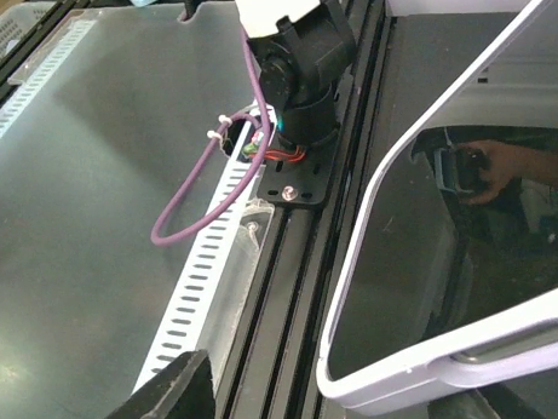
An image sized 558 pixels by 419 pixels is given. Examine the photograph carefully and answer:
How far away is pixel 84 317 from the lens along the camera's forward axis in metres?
0.443

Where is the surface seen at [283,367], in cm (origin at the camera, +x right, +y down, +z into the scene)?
(0.4, 12.4, 37.3)

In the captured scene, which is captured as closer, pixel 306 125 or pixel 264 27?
pixel 264 27

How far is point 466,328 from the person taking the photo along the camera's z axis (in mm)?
66

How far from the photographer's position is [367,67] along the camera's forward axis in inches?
22.86

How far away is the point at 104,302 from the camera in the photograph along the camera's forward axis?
44.8cm

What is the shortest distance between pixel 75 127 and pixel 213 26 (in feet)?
0.830

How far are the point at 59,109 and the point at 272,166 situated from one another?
0.349 m

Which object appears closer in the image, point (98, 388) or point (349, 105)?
point (98, 388)

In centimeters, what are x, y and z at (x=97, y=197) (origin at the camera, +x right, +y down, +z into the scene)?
(-20.1, -1.3, 53.8)

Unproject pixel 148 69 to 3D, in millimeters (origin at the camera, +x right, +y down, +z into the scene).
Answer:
(-183, -197, 678)

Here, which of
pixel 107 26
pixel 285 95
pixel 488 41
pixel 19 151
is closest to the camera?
pixel 285 95

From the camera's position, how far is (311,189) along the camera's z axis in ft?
1.529

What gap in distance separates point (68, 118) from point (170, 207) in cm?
25.4

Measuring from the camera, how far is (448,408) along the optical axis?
0.066 metres

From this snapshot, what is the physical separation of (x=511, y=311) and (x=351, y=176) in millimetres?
429

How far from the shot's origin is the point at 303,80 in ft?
1.323

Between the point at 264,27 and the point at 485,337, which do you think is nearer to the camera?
the point at 485,337

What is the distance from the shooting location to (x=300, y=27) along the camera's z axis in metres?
0.390

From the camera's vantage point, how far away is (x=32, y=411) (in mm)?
397

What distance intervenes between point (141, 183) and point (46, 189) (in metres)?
0.120

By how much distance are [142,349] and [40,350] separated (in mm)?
98

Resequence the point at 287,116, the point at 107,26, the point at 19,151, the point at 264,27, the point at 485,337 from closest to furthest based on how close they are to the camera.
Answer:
the point at 485,337
the point at 264,27
the point at 287,116
the point at 19,151
the point at 107,26
